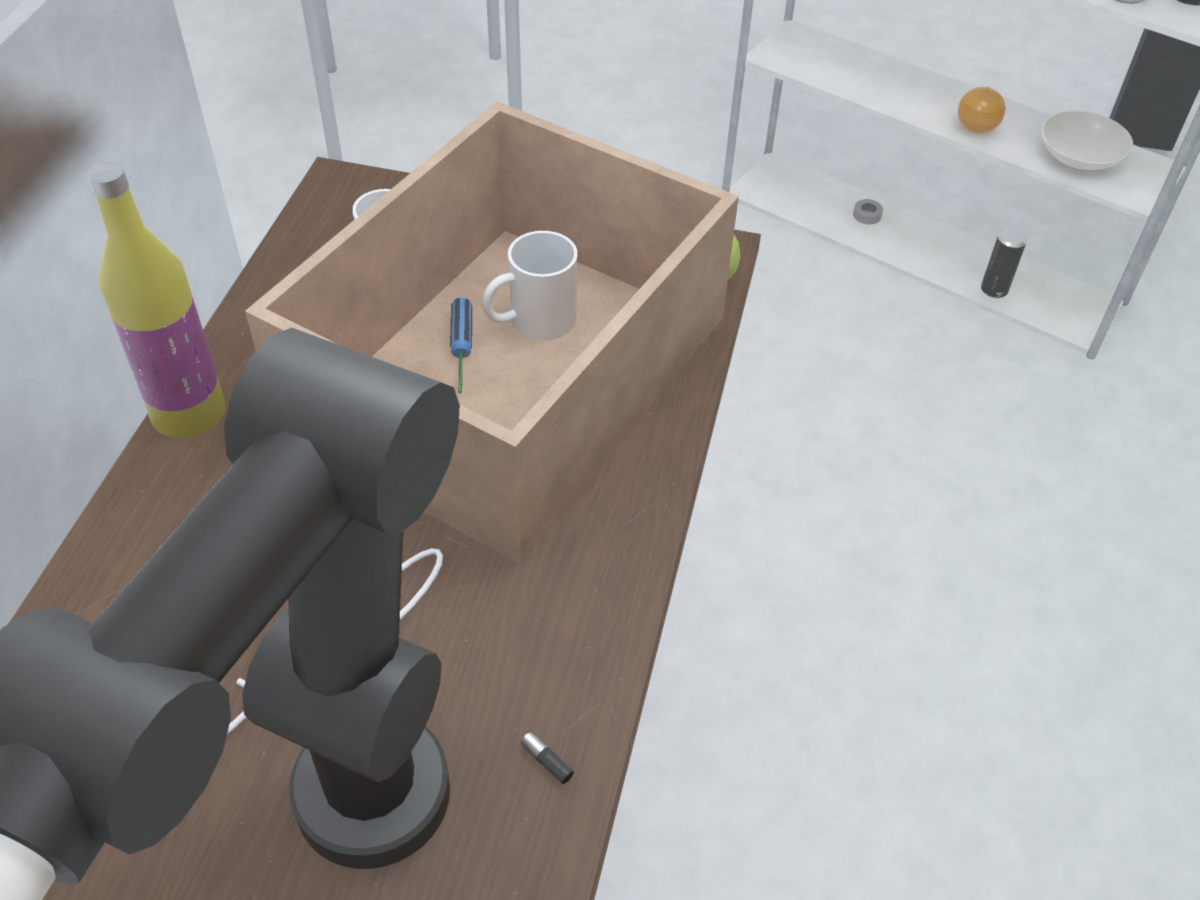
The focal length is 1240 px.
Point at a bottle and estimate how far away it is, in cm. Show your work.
Position in the image: (154, 314)
Edges: (109, 313), (188, 283)
Size in the image = sqrt((188 - 109)^2 + (313 - 283)^2) = 85 px
Physical size ≈ 7.6 cm
Distance from the camera = focal length * physical size / size in the image = 1240 * 7.6 / 85 = 110.9 cm
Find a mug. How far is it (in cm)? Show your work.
Position in the image: (538, 294)
Edges: (519, 331), (563, 236)
Size in the image = sqrt((563 - 519)^2 + (331 - 236)^2) = 105 px
Physical size ≈ 11.3 cm
Distance from the camera = focal length * physical size / size in the image = 1240 * 11.3 / 105 = 133.4 cm
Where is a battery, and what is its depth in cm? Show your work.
Position in the image: (547, 758)
Edges: (524, 737), (569, 779)
Size in the image = sqrt((569 - 524)^2 + (779 - 737)^2) = 62 px
Physical size ≈ 5.2 cm
Distance from the camera = focal length * physical size / size in the image = 1240 * 5.2 / 62 = 104.0 cm
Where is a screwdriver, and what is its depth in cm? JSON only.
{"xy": [461, 332], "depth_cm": 132.6}
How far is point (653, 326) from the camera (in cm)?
120.0
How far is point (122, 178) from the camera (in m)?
1.05
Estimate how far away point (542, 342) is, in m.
1.35
